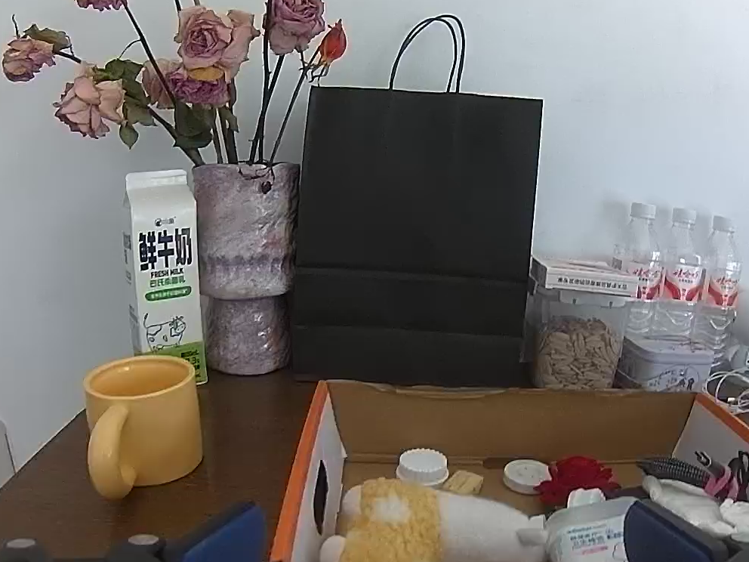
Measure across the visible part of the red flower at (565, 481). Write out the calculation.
True size ≈ 5.7 cm
Endpoints: (537, 491), (610, 467)
Size in pixels = √((610 - 537)² + (491 - 467)²) = 77 px
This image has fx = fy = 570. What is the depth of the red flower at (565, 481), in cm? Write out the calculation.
Depth = focal length · true size / size in pixels = 570 · 5.7 / 77 = 42.2 cm
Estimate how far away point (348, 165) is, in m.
0.56
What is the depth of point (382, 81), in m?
0.63
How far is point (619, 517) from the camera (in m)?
0.31
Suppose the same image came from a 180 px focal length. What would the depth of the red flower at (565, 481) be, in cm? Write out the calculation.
Depth = focal length · true size / size in pixels = 180 · 5.7 / 77 = 13.3 cm
